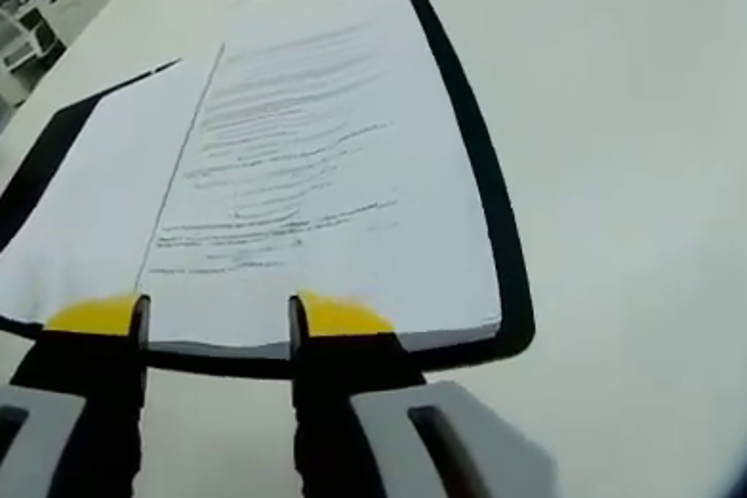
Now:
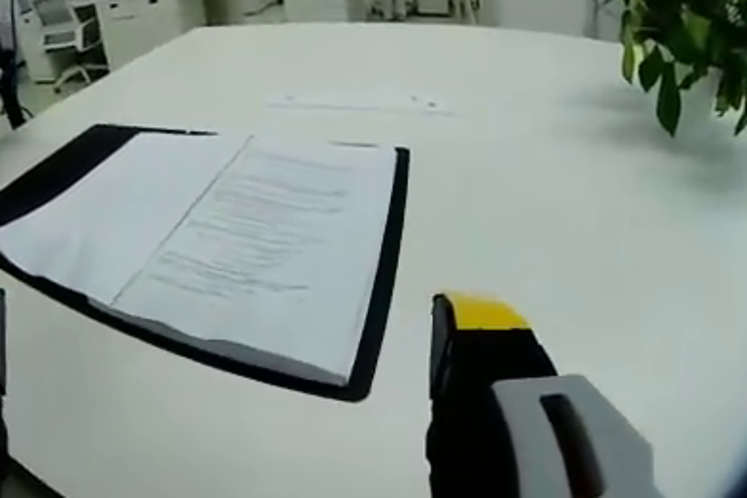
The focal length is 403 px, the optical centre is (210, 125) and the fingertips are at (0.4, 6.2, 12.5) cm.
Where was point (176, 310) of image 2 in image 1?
[199, 311]
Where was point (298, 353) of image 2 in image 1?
[409, 316]
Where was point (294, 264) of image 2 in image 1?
[344, 174]
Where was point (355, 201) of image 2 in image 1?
[388, 57]
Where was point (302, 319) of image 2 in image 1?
[393, 254]
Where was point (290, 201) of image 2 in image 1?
[303, 92]
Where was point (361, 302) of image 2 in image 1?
[466, 190]
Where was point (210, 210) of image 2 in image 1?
[204, 149]
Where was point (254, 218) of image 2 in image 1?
[264, 135]
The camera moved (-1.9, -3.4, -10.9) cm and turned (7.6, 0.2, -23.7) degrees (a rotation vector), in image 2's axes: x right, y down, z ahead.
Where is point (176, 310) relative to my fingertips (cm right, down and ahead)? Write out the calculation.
Same point in image 1: (199, 311)
Lens distortion: significant, but it mostly cancels in the depth
Without the rotation = (199, 311) rotated by (-7.6, -0.2, 23.7) degrees = (106, 356)
Disparity in x = 106 − 176 = -70 px
Pixels from centre = 106 − 210 = -104 px
Depth = (focal length × move right − pixels from centre × move ahead) / disparity = (403 × (-1.9) − (-104) × (-10.9)) / (-70) = (-765.7 − 1133.6) / (-70) = -1899.3 / (-70) = 27.1 cm
Right of the camera ≈ -2.5 cm
Down from the camera ≈ 13.4 cm
From the fingertips = (right, down, depth) − fingertips = (-2.5, 13.4, 27.1) − (0.4, 6.2, 12.5) = (-2.9, 7.2, 14.6) cm
Would closing now pinch that exact spot? no
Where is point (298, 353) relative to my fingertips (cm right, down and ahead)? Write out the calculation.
Same point in image 1: (409, 316)
Lens distortion: significant, but it mostly cancels in the depth
Without the rotation = (409, 316) rotated by (-7.6, -0.2, 23.7) degrees = (312, 457)
Disparity in y = 457 − 353 = 104 px
Pixels from centre = 457 − 125 = 332 px
Depth = (focal length × move down − pixels from centre × move ahead) / disparity = (403 × (-3.4) − 332 × (-10.9)) / 104 = (-1370.2 − (-3618.8)) / 104 = 2248.6 / 104 = 21.6 cm
Right of the camera ≈ 5.4 cm
Down from the camera ≈ 14.0 cm
From the fingertips = (right, down, depth) − fingertips = (5.4, 14.0, 21.6) − (0.4, 6.2, 12.5) = (5.0, 7.8, 9.1) cm
Would closing now pinch that exact spot? no
